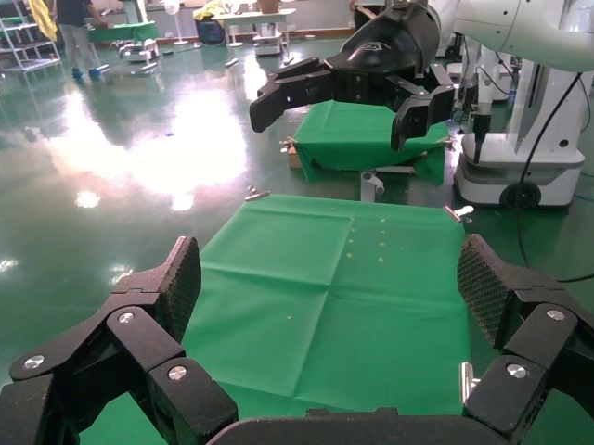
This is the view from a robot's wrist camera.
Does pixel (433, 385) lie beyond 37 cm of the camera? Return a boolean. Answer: True
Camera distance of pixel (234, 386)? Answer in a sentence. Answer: The camera is 64.5 cm from pixel (234, 386).
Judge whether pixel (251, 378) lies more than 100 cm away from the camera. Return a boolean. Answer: False
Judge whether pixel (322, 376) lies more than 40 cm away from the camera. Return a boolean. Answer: True
